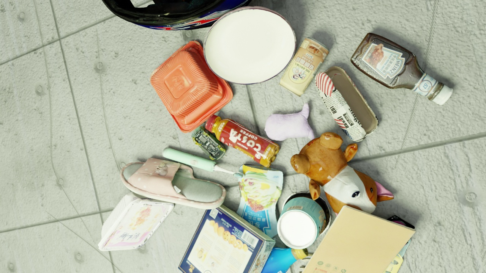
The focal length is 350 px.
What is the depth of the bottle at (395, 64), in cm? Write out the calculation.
Endpoints: (358, 46), (448, 100)
Physical size ≈ 20.7 cm
Apparent size = √((448 − 358)² + (100 − 46)²) = 105 px
Depth = focal length × physical size ÷ apparent size = 350 × 20.7 ÷ 105 = 69.0 cm
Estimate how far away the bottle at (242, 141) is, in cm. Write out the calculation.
Endpoints: (207, 119), (275, 158)
Physical size ≈ 17.9 cm
Apparent size = √((275 − 207)² + (158 − 119)²) = 78 px
Depth = focal length × physical size ÷ apparent size = 350 × 17.9 ÷ 78 = 80.3 cm
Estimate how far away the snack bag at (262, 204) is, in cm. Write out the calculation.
Endpoints: (277, 169), (269, 236)
Physical size ≈ 15.6 cm
Apparent size = √((277 − 269)² + (236 − 169)²) = 67 px
Depth = focal length × physical size ÷ apparent size = 350 × 15.6 ÷ 67 = 81.5 cm
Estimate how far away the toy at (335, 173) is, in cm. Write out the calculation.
Endpoints: (317, 137), (371, 213)
Physical size ≈ 18.8 cm
Apparent size = √((371 − 317)² + (213 − 137)²) = 93 px
Depth = focal length × physical size ÷ apparent size = 350 × 18.8 ÷ 93 = 70.8 cm
